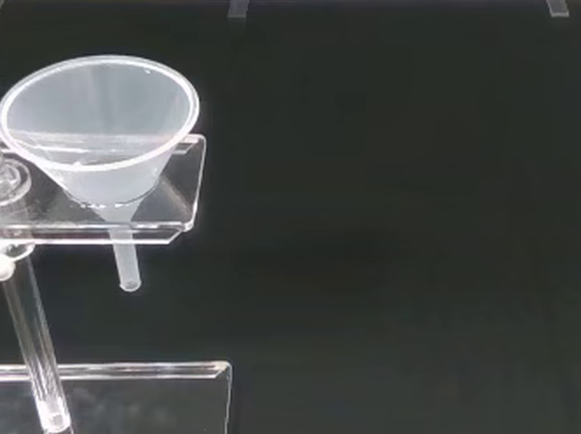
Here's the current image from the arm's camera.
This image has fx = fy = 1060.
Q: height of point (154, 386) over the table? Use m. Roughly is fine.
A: About 0.00 m.
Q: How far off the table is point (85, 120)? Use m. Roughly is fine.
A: About 0.20 m.
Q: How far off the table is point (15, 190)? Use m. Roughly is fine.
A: About 0.18 m.
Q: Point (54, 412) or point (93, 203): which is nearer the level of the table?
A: Point (54, 412).
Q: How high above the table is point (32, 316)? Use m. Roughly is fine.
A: About 0.10 m.
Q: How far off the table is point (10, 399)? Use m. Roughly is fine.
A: About 0.00 m.
